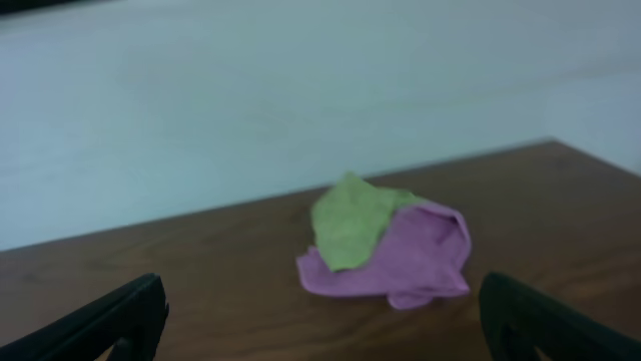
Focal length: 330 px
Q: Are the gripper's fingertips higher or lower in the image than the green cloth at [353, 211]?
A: lower
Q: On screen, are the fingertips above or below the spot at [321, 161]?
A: below
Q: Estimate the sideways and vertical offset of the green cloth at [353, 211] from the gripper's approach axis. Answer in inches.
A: 1.9 to the right; 6.6 down
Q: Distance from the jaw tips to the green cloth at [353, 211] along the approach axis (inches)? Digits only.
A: 13.4
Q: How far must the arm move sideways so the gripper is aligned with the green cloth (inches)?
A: 1.9 to the right
